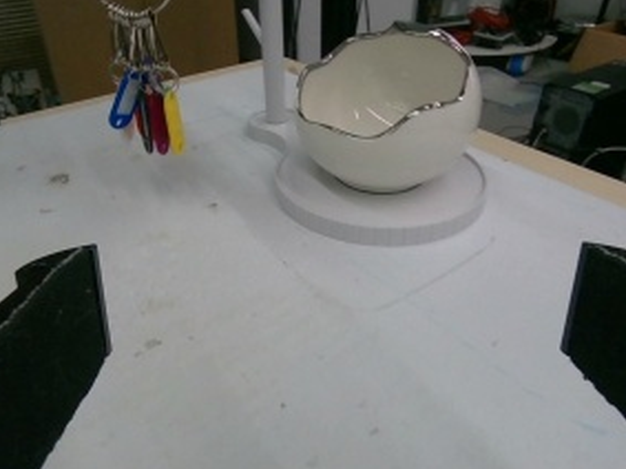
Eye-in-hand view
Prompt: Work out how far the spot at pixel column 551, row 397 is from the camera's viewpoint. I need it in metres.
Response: 0.234

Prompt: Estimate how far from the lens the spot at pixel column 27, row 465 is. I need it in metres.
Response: 0.062

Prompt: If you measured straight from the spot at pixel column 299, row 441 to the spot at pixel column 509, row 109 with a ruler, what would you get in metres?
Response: 2.583

